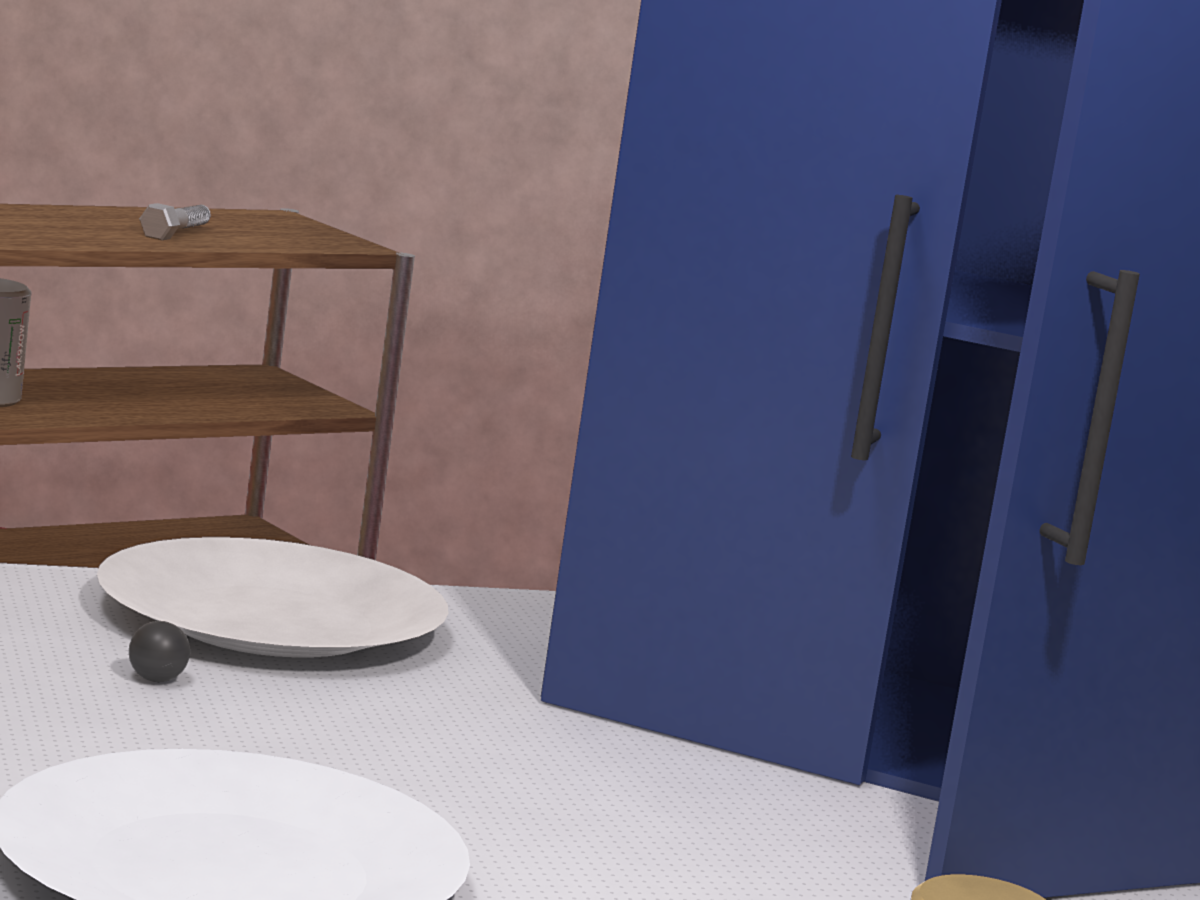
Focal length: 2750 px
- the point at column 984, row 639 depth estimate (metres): 1.56
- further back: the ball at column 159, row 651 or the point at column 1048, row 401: ball at column 159, row 651
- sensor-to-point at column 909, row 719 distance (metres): 1.91
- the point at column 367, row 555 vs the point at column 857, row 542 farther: point at column 367, row 555
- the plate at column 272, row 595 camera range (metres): 2.00
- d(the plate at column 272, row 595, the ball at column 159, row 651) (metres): 0.23
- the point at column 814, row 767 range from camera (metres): 1.79
